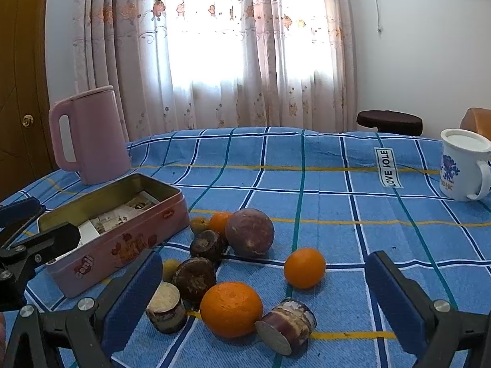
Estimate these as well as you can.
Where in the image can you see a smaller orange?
(305,268)
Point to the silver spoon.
silver spoon not visible
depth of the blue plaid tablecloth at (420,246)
22.6 cm
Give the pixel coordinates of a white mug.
(464,166)
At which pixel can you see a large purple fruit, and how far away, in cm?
(250,232), 23.0 cm
